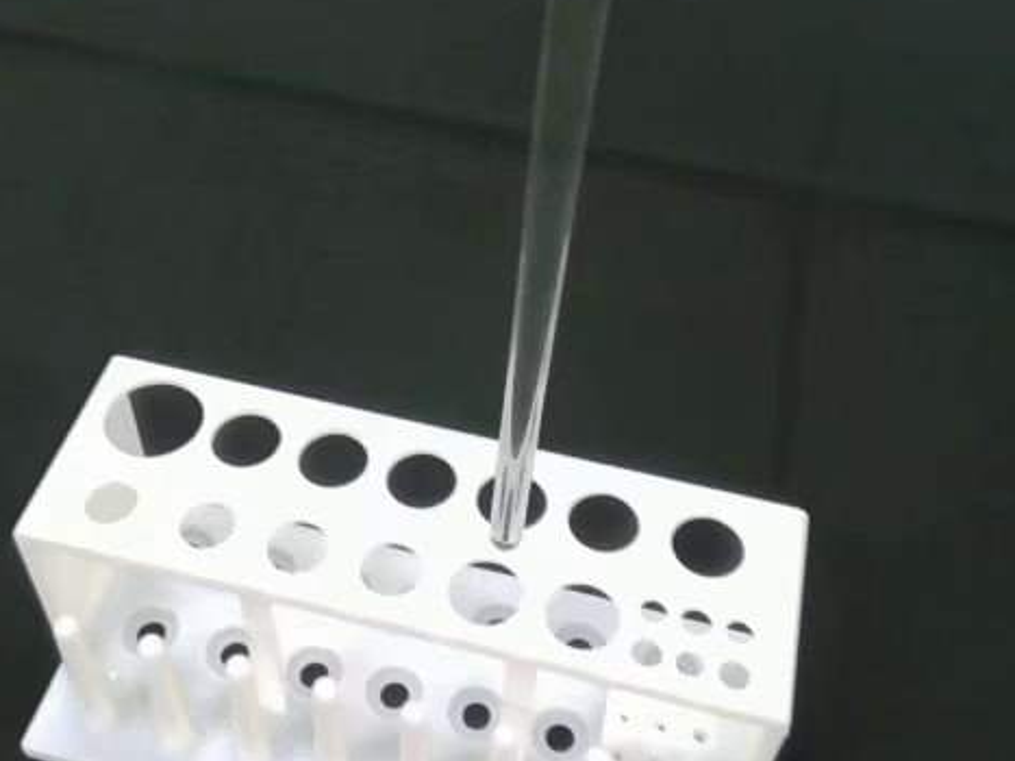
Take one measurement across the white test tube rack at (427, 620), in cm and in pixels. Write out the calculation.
True size ≈ 23.2 cm
Edge pixels: (18, 549), (789, 723)
Size in the image = sqrt((789 - 18)^2 + (723 - 549)^2) = 790 px
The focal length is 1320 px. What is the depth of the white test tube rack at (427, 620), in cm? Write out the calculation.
Depth = focal length * true size / size in the image = 1320 * 23.2 / 790 = 38.8 cm
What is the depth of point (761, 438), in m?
0.544
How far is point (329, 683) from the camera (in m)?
0.391
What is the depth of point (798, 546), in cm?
40.3
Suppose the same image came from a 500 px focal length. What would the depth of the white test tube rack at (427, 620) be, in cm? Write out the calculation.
Depth = focal length * true size / size in the image = 500 * 23.2 / 790 = 14.7 cm
